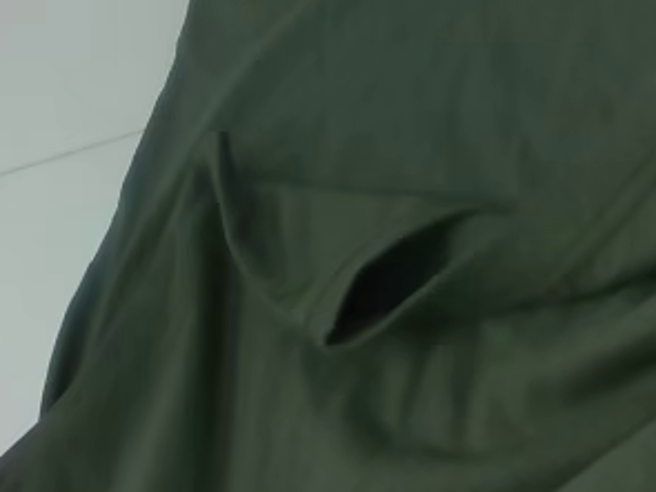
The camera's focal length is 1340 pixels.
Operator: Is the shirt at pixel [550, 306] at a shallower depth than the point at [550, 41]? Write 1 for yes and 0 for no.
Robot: 1
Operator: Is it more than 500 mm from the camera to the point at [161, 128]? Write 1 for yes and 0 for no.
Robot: 1
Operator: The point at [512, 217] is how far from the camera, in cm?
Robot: around 46.5 cm
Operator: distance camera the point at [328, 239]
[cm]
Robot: around 53.2 cm
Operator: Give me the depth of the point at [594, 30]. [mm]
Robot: around 486 mm
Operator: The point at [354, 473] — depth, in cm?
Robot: around 45.6 cm
